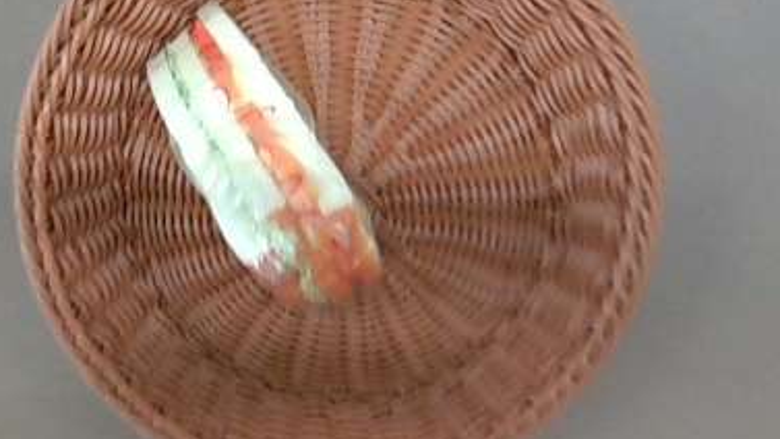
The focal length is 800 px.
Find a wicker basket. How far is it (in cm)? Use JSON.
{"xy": [559, 206], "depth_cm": 40.2}
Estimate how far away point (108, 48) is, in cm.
35.9
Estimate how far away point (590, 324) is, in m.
0.380
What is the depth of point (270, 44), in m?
0.383
